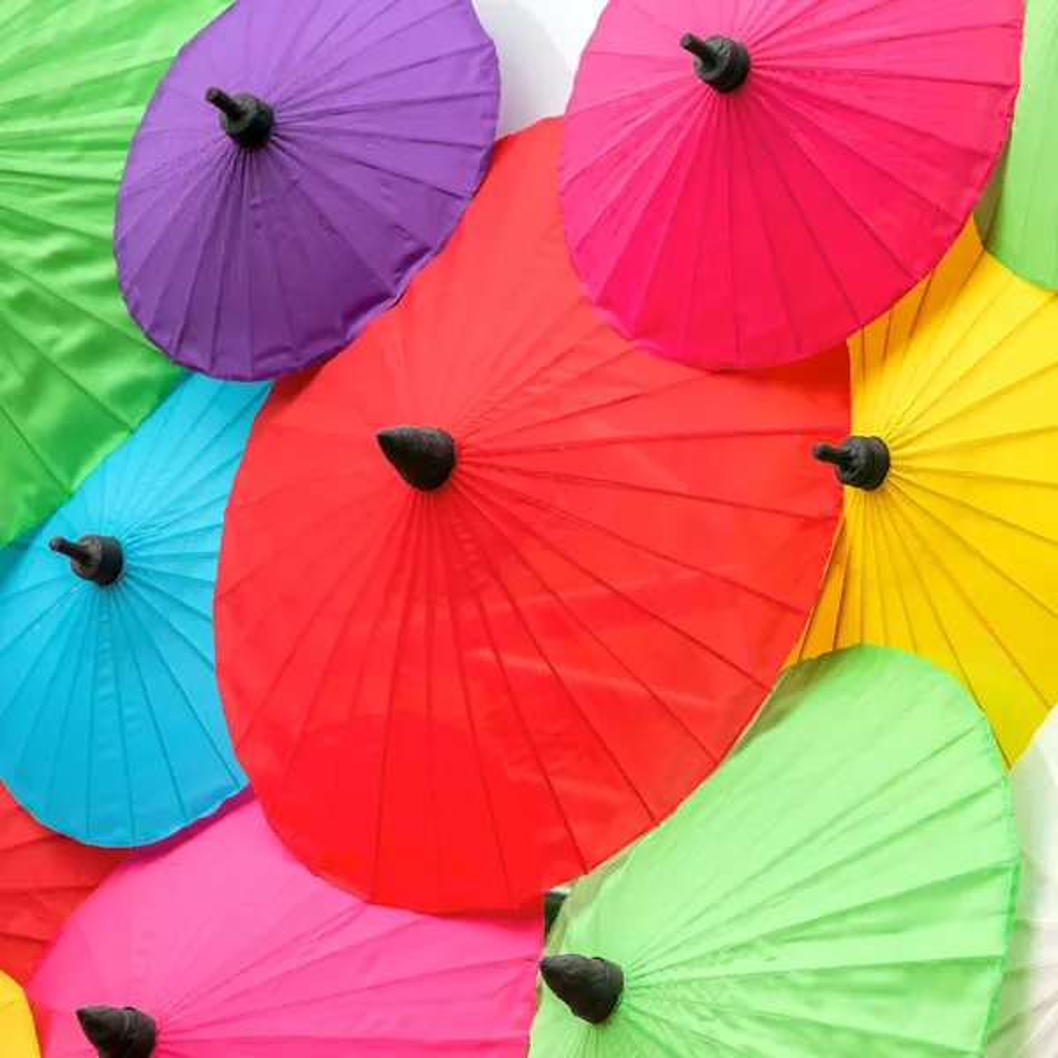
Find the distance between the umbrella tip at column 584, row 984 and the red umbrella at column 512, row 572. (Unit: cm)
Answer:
roughly 41 cm
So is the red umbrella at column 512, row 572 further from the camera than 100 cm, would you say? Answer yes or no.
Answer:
Yes.
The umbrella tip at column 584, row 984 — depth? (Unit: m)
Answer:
Approximately 1.91 m.
